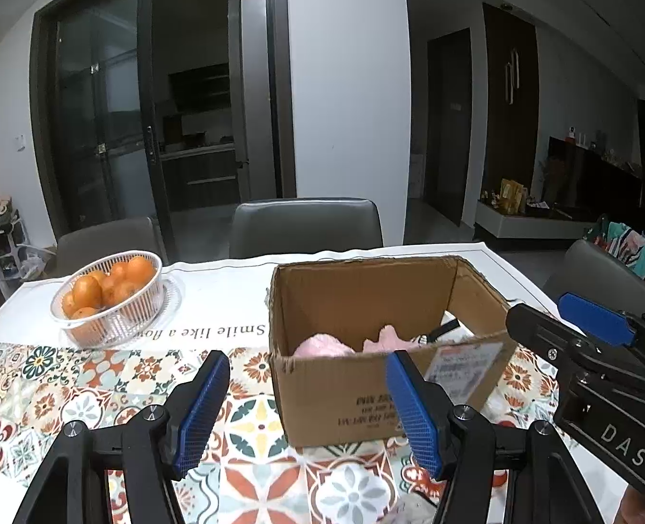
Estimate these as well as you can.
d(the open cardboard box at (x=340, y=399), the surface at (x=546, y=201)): 117.0 inches
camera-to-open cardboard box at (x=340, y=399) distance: 8.9 inches
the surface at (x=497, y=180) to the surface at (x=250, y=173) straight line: 83.4 inches
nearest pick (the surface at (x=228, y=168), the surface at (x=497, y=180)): the surface at (x=497, y=180)
